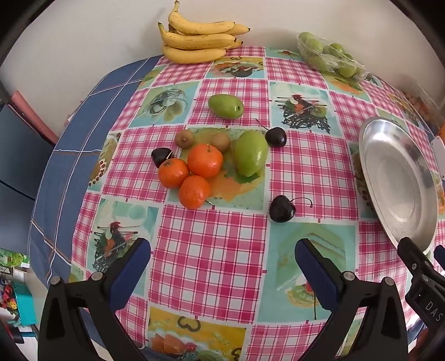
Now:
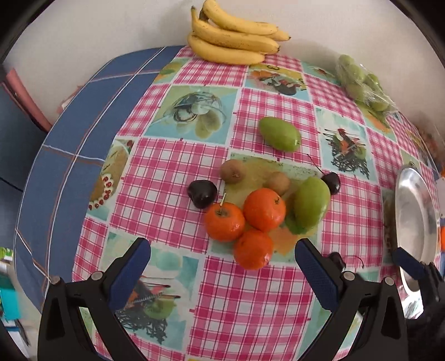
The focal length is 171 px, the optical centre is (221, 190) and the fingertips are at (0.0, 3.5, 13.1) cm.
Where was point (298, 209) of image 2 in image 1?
[235, 158]
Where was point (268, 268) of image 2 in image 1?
[214, 213]
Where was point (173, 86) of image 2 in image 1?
[151, 89]
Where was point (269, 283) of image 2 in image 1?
[216, 227]
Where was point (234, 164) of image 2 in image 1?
[183, 132]
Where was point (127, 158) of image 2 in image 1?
[116, 145]
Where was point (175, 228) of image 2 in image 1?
[144, 186]
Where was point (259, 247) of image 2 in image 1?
[191, 185]
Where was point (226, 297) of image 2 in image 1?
[178, 239]
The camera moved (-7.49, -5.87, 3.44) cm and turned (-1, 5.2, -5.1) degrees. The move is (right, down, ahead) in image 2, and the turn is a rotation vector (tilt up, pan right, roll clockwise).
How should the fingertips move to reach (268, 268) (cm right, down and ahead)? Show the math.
Same point in image 1: (214, 213)
Lens distortion: too large to triangulate
Estimated depth ≈ 15.6 cm
Right of the camera ≈ 4.7 cm
Down from the camera ≈ 7.9 cm
From the fingertips = (right, down, depth) − fingertips = (4.7, 7.9, 15.6) − (0.0, 3.5, 13.1) = (4.7, 4.4, 2.5) cm
Between the fingers? no
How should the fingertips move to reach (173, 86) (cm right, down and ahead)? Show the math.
Same point in image 1: (151, 89)
Lens distortion: too large to triangulate
Estimated depth ≈ 25.0 cm
Right of the camera ≈ -8.5 cm
Down from the camera ≈ -18.2 cm
From the fingertips = (right, down, depth) − fingertips = (-8.5, -18.2, 25.0) − (0.0, 3.5, 13.1) = (-8.5, -21.7, 11.9) cm
Between the fingers? no
